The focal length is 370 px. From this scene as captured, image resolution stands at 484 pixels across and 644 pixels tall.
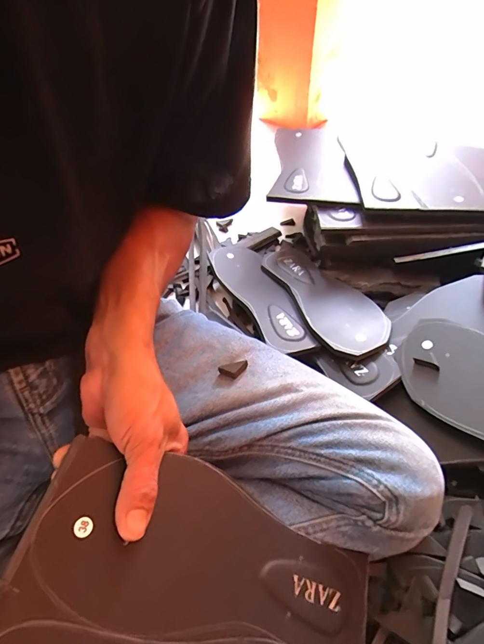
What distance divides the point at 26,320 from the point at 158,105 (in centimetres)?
19.7

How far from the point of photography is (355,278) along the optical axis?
57.5 cm

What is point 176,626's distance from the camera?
221 millimetres

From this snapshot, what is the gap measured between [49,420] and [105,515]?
5.43 inches

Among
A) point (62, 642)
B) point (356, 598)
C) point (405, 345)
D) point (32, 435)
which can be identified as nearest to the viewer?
point (62, 642)

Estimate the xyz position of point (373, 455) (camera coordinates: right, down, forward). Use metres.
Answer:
(0.107, 0.109, 0.299)

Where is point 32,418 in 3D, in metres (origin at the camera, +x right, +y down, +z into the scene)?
(-0.181, 0.083, 0.317)

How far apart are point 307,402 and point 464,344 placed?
0.203 m

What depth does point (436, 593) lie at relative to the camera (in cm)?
31.2

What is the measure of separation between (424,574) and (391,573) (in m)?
0.030

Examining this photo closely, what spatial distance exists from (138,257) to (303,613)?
30.0 cm

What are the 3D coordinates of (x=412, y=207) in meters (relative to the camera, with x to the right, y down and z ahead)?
(0.247, -0.167, 0.531)

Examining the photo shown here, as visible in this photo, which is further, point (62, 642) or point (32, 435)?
point (32, 435)

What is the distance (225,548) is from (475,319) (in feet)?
1.284

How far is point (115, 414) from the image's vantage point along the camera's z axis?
0.790 feet

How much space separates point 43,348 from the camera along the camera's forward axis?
316 mm

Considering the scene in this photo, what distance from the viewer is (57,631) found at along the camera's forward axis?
193 millimetres

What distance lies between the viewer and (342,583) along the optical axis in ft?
0.925

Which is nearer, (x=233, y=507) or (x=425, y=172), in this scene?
(x=233, y=507)

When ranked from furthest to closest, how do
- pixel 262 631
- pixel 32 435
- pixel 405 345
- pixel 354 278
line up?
pixel 354 278 > pixel 405 345 > pixel 32 435 > pixel 262 631

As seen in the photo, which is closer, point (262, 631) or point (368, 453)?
point (262, 631)

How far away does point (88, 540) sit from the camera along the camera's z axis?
0.215 meters

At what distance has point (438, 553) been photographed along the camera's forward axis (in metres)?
0.334
